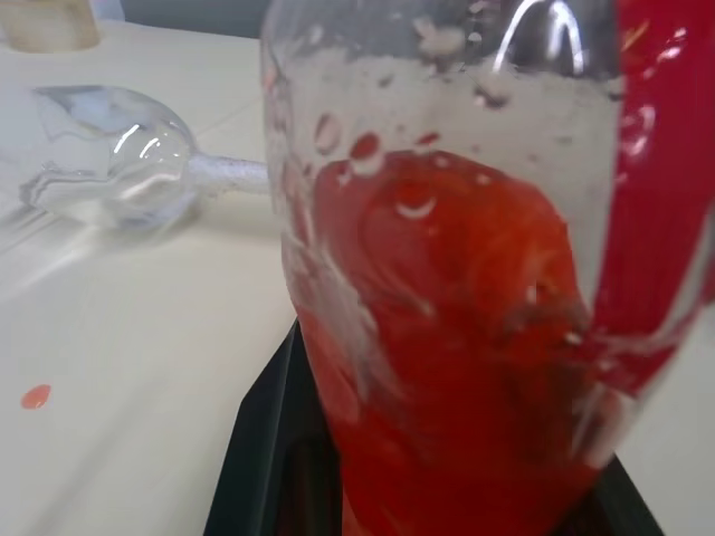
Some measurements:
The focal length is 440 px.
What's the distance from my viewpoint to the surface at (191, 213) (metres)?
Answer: 0.233
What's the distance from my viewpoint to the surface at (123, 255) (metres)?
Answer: 0.210
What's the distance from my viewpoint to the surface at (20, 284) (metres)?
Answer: 0.193
